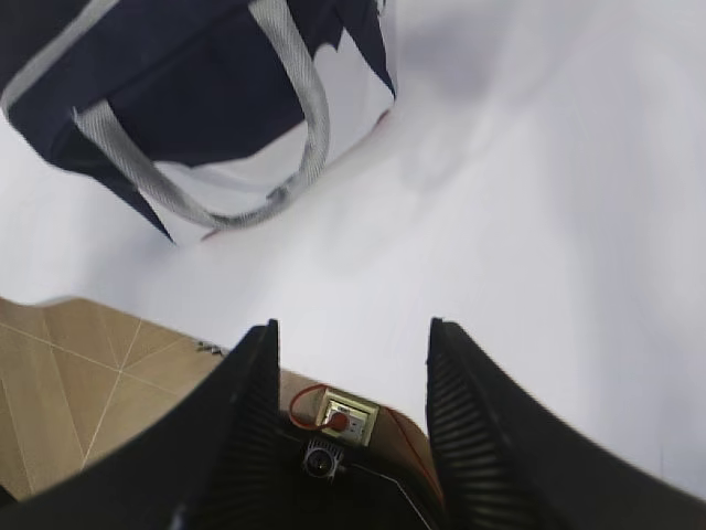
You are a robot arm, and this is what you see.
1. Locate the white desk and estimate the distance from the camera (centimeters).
(530, 199), 44 centimeters
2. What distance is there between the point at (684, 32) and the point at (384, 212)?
~29 centimeters
